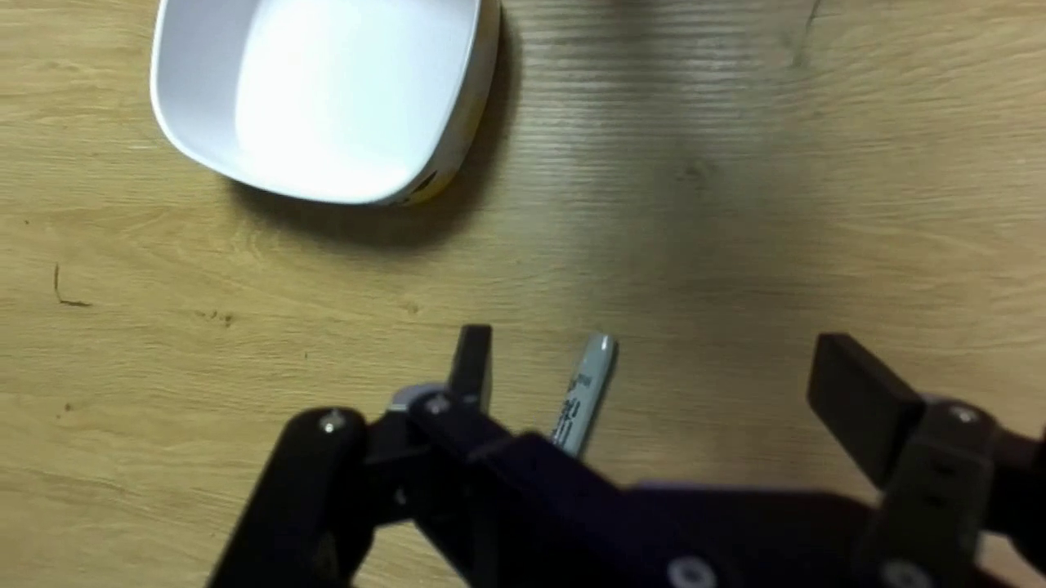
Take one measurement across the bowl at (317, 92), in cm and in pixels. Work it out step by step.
Actual span ≈ 17.6 cm
Edges: (152, 102), (485, 102)
Span in pixels = 485 − 152 = 333 px
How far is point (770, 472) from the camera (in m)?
0.324
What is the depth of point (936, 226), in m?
0.309
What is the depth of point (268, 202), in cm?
38.0
